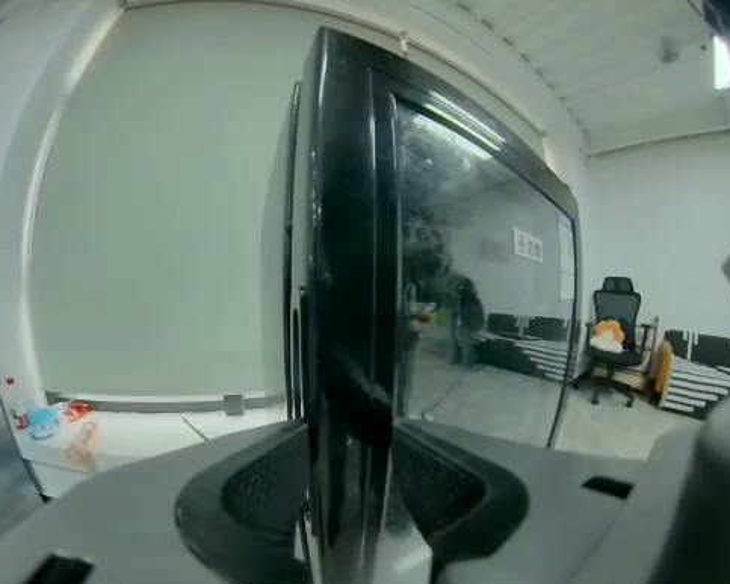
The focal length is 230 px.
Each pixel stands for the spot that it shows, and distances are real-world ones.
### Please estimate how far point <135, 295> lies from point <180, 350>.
Straight line: 26.8 cm.

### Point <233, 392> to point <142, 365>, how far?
It's about 37.7 cm.

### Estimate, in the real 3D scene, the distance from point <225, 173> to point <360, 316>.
Roughly 95.2 cm in a straight line.

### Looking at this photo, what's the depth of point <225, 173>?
Approximately 73.4 cm.

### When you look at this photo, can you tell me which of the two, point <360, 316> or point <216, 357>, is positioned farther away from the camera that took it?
Point <216, 357> is the farther one.

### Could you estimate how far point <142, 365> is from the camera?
Around 60.7 cm.

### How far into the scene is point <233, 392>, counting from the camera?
Depth: 76.6 cm.

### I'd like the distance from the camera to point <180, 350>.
67.7 cm.

